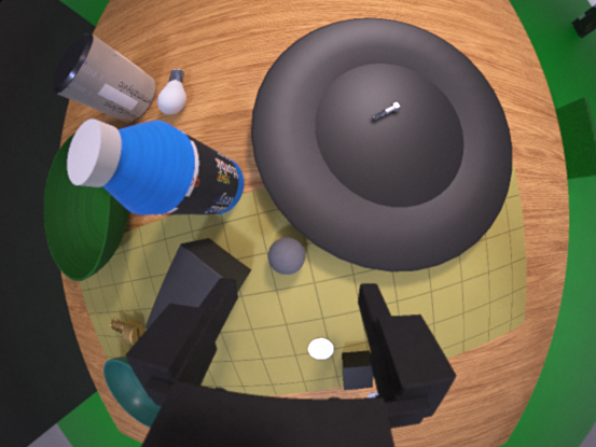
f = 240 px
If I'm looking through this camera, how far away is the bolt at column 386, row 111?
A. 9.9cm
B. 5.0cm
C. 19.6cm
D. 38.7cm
C
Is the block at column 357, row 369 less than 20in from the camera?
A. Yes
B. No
A
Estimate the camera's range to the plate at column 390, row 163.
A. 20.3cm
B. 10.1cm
A
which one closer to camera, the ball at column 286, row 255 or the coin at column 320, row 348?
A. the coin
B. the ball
B
